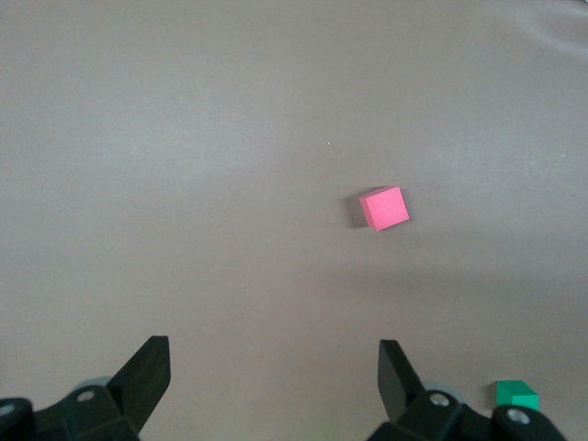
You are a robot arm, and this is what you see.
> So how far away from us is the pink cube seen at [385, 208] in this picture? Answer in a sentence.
In this image, the depth of the pink cube seen at [385, 208] is roughly 23.6 inches.
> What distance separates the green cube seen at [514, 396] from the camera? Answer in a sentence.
The picture puts the green cube seen at [514, 396] at a depth of 25.7 inches.
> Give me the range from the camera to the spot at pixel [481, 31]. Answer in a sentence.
Seen from the camera, the spot at pixel [481, 31] lies at a depth of 24.5 inches.
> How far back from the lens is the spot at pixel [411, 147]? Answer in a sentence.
The spot at pixel [411, 147] is at a depth of 25.5 inches.
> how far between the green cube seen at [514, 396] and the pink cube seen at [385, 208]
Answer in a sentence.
The distance of the green cube seen at [514, 396] from the pink cube seen at [385, 208] is about 17.1 inches.
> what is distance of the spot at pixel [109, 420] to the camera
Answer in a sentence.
The distance between the lens and the spot at pixel [109, 420] is 3.8 inches.
